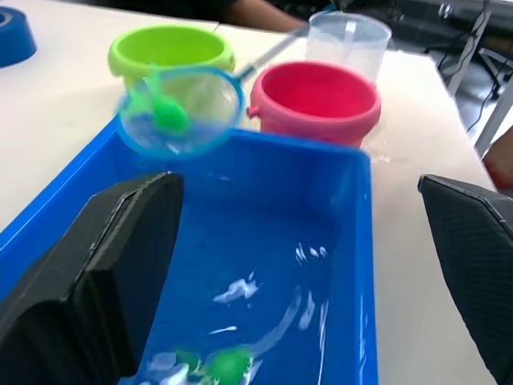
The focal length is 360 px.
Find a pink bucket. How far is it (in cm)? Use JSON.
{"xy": [328, 87], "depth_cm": 33.9}
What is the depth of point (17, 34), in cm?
46.8
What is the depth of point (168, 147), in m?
0.215
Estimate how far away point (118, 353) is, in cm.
6.5
